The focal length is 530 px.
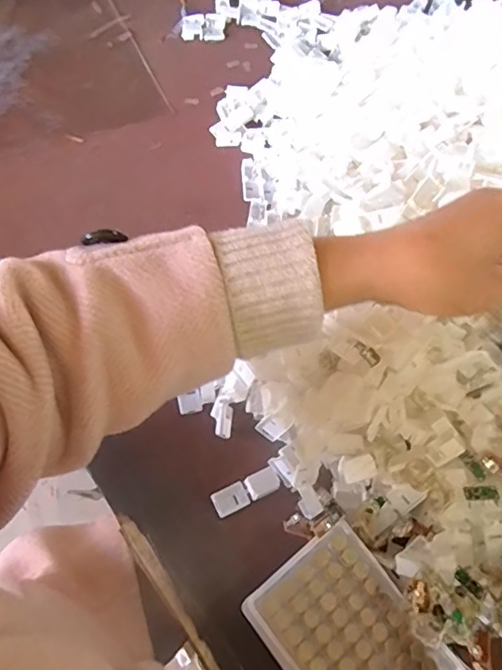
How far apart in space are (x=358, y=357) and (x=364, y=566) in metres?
0.15

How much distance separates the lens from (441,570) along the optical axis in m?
0.37

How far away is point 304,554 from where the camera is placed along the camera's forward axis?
15.76 inches

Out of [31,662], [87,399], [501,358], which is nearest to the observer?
[31,662]

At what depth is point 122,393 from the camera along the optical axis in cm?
28.4

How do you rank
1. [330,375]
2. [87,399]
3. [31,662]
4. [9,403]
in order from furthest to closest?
[330,375] → [87,399] → [9,403] → [31,662]

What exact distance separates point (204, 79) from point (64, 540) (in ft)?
1.86

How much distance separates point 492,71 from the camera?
0.49 meters

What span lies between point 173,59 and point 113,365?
552 mm

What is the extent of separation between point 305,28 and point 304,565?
0.66 metres

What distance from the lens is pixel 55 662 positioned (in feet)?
0.74

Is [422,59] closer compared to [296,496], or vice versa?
[296,496]

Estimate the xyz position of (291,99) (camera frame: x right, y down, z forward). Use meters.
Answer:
(0.047, -0.281, 0.628)

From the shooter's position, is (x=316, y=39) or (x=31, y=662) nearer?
(x=31, y=662)

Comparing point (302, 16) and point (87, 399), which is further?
point (302, 16)

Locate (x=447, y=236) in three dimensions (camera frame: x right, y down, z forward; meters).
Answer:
(0.103, -0.052, 0.287)

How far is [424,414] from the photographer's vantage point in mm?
431

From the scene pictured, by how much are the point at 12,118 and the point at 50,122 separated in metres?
0.05

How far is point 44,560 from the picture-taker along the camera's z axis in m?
0.51

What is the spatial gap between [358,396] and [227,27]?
56.3cm

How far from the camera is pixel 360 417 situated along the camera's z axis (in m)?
0.41

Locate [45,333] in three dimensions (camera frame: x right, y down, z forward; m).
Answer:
(-0.107, -0.001, 0.272)

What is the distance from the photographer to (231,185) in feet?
1.99
